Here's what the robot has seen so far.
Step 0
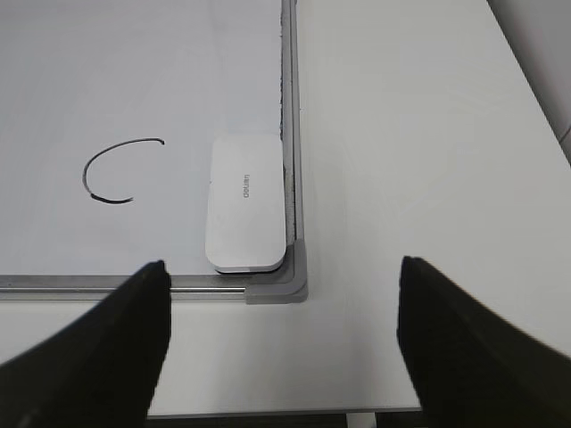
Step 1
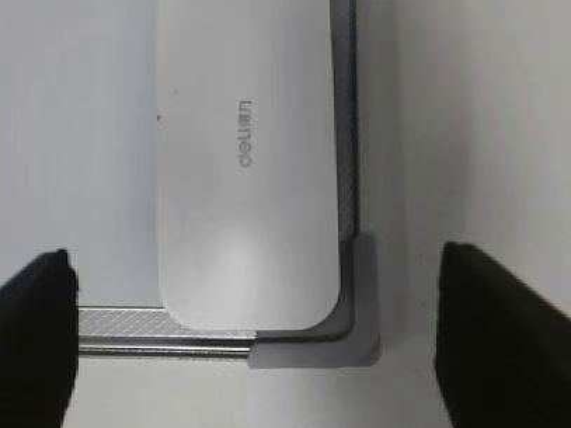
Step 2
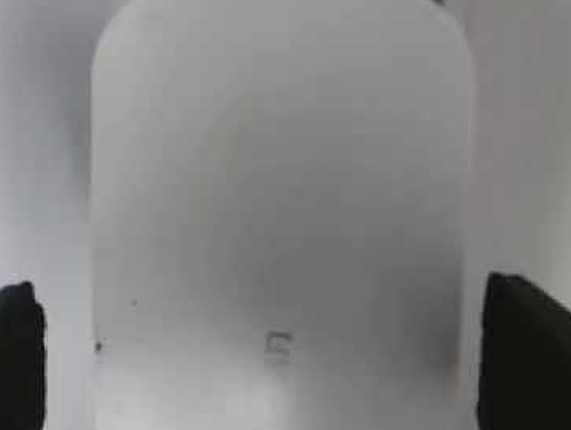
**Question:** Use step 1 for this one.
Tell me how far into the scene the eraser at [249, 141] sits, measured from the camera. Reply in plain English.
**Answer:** The range from the camera to the eraser at [249, 141] is 0.232 meters.

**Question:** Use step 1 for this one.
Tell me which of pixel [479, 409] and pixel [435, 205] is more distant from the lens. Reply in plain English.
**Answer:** Comparing pixel [479, 409] with pixel [435, 205], the object at greater depth is pixel [435, 205].

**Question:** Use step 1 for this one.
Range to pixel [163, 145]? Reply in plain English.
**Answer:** From the look of it, pixel [163, 145] is 0.232 meters from the camera.

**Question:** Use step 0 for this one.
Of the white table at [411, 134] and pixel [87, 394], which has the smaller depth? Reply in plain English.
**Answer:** Depth-wise, of the white table at [411, 134] and pixel [87, 394], the nearer is pixel [87, 394].

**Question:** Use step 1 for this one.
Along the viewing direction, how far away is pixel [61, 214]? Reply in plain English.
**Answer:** Looking through the camera, pixel [61, 214] is about 0.257 meters away.

